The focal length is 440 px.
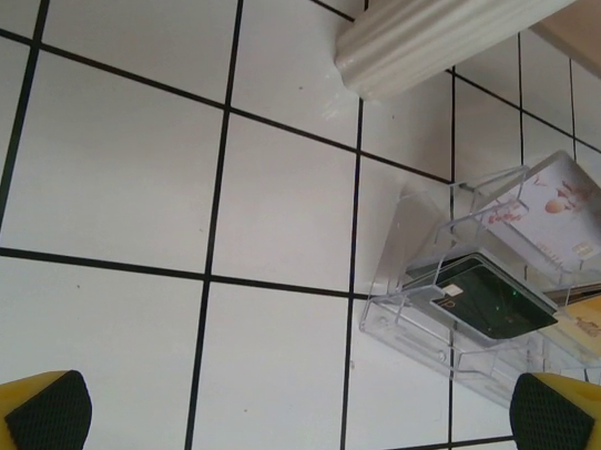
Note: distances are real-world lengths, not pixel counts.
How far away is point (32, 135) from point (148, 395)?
0.134 metres

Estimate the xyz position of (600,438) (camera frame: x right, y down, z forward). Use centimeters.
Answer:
(4.6, 3.3, 6.7)

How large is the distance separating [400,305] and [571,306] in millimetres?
111

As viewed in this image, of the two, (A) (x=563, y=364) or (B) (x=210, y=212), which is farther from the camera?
(A) (x=563, y=364)

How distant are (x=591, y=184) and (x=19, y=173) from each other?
0.291 metres

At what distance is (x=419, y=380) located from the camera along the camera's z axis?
309 mm

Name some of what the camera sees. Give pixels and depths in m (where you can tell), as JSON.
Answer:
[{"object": "pale card", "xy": [562, 202], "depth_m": 0.247}, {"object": "clear tray", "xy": [387, 315]}]

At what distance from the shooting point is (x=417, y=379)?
308 mm

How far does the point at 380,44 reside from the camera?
0.895 ft

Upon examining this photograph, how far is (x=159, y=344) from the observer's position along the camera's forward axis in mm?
217

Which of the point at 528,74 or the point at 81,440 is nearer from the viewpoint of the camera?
the point at 81,440

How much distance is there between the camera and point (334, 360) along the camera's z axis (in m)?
0.272

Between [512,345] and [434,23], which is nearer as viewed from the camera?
[434,23]

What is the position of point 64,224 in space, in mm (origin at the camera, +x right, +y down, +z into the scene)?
(-110, 0, 202)

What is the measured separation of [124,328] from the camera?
21.0 cm

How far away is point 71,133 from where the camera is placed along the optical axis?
0.209 m

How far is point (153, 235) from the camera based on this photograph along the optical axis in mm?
224

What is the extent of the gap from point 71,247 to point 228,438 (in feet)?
0.417
